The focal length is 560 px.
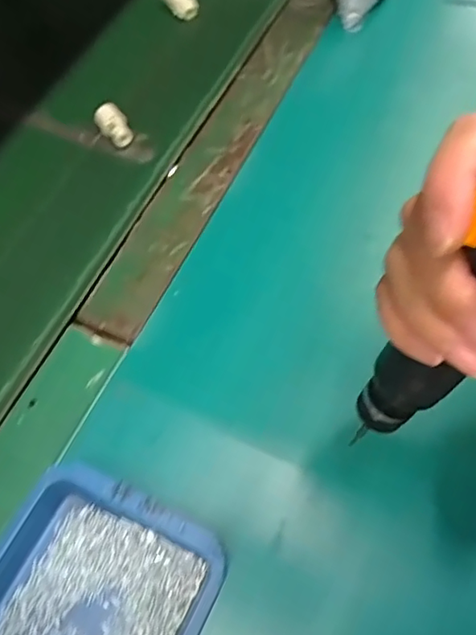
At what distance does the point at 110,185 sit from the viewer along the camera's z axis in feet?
1.582

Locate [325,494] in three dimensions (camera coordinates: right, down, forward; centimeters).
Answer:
(5.7, 11.6, 36.7)

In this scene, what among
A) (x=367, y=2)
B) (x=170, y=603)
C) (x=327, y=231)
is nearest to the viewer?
(x=170, y=603)

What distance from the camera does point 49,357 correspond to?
1.281ft

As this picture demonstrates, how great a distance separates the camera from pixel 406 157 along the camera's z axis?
1.597 feet

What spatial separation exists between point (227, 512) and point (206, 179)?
0.258 metres

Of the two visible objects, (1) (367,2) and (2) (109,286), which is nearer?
(2) (109,286)

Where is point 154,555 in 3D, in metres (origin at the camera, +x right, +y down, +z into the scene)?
(-0.047, 0.135, 0.319)

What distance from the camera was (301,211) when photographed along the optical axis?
0.464 m

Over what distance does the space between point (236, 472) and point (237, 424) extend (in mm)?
32

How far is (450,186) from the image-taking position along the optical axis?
0.545ft

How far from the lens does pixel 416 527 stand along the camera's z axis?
35.4 cm

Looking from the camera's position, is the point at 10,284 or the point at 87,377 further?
the point at 10,284

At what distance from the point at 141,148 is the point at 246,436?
266 mm

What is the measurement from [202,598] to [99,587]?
0.062 metres

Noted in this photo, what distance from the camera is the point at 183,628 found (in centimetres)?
30.2

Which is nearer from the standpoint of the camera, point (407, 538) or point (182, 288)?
point (407, 538)

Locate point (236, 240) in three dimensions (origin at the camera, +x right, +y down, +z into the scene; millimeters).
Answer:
(-1, -61, 446)

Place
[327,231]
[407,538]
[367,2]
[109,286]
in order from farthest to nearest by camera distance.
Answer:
[367,2] → [327,231] → [109,286] → [407,538]

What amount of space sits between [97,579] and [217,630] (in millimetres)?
73

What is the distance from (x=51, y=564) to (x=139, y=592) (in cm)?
5.4

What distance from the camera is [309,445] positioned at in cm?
37.9

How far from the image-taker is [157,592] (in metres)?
0.312
